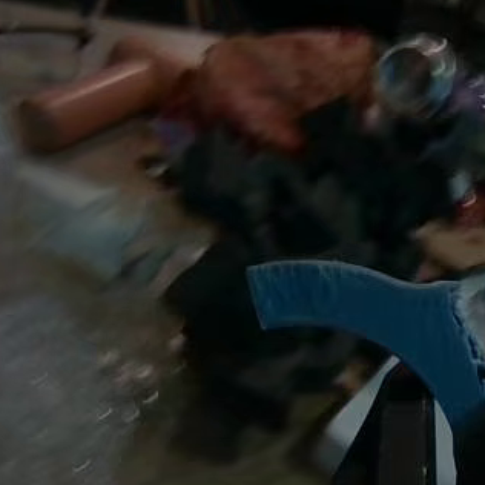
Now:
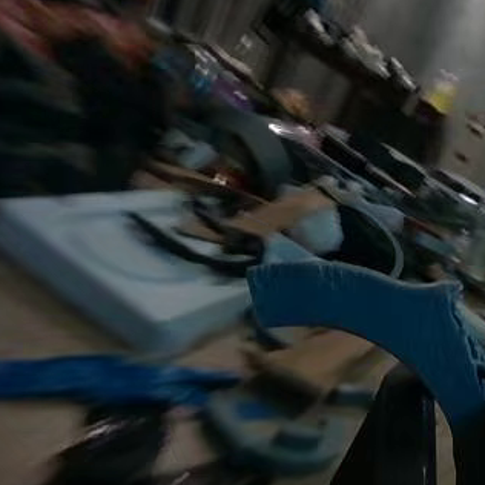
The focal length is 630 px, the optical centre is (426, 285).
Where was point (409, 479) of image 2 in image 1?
on the gripper
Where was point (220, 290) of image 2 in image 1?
out of view
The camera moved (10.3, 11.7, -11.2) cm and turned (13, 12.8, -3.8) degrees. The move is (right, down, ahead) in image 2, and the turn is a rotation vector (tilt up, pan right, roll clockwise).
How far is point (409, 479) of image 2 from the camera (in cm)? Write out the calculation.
Same point in image 1: it moves with the camera, so can't triangulate
Depth by eye ≈ 7.5 cm
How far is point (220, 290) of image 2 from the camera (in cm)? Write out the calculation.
Same point in image 1: out of view, so can't triangulate
Depth by eye ≈ 36.6 cm
